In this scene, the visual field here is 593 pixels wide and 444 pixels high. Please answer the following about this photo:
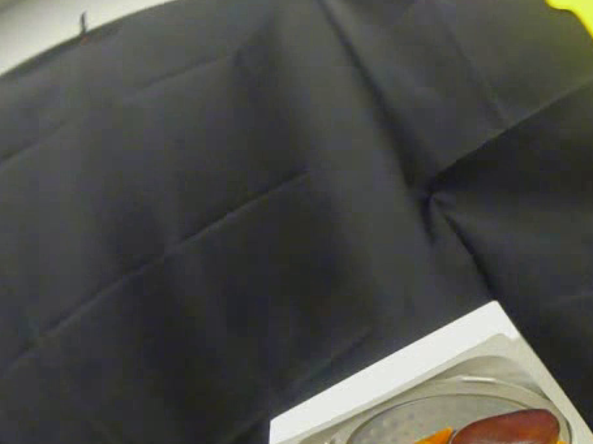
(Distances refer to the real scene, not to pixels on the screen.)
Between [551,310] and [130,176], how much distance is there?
3.454 ft

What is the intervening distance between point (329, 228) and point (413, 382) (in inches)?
27.65

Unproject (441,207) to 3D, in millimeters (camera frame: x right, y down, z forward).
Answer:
(320, -38, 893)

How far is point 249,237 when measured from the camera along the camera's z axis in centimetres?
100.7

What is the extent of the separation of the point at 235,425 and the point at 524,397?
0.872 m

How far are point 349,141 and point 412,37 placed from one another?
0.288 meters

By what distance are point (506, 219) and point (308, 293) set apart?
49.3 cm

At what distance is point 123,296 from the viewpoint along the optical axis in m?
0.971

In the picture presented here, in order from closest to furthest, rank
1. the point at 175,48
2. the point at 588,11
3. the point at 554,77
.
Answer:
the point at 588,11, the point at 554,77, the point at 175,48

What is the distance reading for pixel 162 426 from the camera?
0.923 m

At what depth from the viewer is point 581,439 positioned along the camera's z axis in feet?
0.803

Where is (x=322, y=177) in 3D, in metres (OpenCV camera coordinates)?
(0.055, -0.108, 0.923)

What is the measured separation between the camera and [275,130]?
96.4 centimetres

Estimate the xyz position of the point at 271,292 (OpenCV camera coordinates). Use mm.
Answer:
(-65, 183, 991)

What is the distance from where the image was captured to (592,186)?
55.5 cm

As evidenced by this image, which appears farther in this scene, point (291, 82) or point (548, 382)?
point (291, 82)

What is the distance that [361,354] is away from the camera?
954 mm

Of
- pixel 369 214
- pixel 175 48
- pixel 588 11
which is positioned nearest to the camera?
pixel 588 11

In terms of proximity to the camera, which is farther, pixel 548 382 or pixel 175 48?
pixel 175 48

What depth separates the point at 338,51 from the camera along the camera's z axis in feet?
3.105

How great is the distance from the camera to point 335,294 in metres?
0.960

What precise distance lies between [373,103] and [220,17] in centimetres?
56.3

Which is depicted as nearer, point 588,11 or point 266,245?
point 588,11
